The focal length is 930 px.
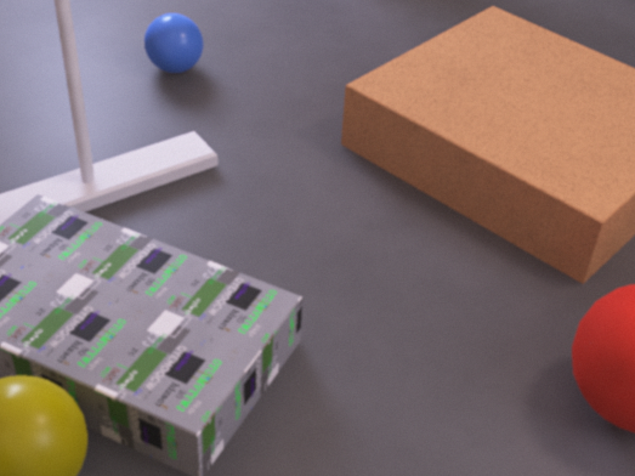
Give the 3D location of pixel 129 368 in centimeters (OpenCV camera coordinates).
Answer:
(-8.6, 6.0, 42.8)

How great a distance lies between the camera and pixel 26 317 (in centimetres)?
44.9

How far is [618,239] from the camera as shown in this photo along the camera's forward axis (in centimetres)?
54.5

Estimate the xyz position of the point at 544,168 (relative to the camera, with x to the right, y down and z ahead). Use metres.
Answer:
(0.132, -0.041, 0.537)

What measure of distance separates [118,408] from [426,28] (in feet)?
1.488

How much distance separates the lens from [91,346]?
1.434 ft

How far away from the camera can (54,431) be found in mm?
384

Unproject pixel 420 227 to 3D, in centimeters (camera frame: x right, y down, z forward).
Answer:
(6.3, -0.6, 56.5)

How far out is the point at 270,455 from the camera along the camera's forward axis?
1.430 ft

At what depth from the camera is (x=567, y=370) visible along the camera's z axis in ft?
1.584

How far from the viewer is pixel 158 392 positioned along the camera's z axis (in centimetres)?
41.8

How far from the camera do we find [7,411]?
38.0cm

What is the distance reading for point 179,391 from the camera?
419 millimetres

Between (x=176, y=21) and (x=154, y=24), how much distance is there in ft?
0.052
